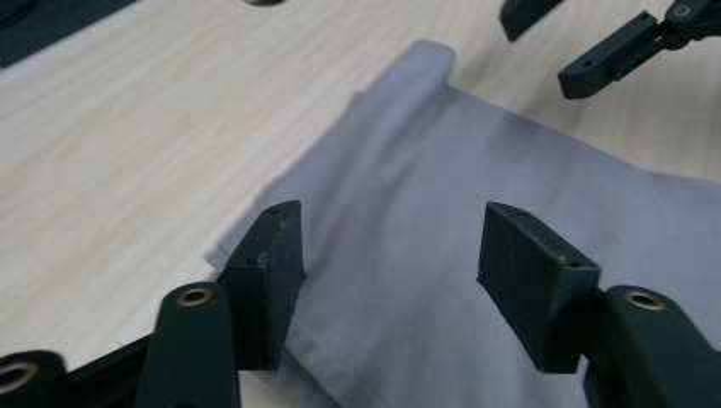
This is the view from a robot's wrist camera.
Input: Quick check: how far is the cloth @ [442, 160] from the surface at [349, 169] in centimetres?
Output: 6.1 centimeters
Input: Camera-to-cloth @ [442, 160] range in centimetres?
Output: 24.1 centimeters
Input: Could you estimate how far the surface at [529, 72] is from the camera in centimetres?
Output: 29.3 centimeters
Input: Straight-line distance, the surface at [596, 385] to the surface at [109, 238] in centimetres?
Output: 23.1 centimeters
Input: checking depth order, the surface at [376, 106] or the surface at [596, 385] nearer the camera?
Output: the surface at [596, 385]
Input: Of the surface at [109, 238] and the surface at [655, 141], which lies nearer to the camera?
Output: the surface at [109, 238]
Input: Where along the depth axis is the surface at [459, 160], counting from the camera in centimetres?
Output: 24.2 centimeters
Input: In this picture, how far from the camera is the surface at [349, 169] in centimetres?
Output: 23.6 centimeters
